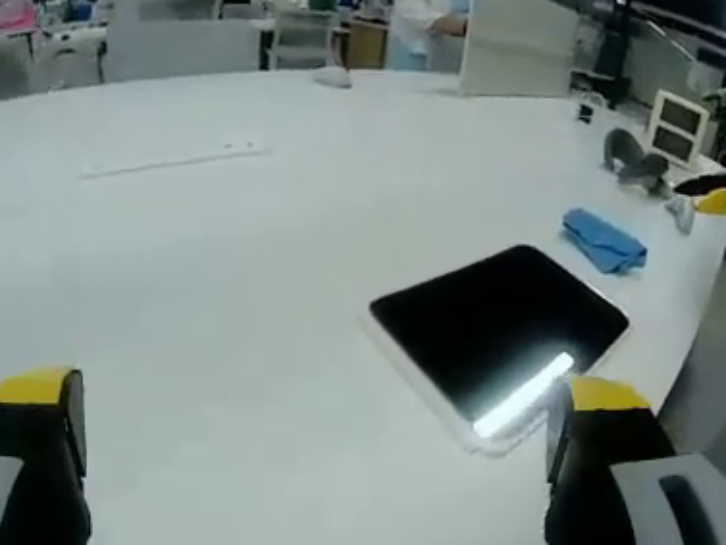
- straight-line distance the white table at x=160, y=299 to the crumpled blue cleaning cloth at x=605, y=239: 501 mm
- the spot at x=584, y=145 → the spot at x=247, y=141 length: 814 mm
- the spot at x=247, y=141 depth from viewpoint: 618 mm
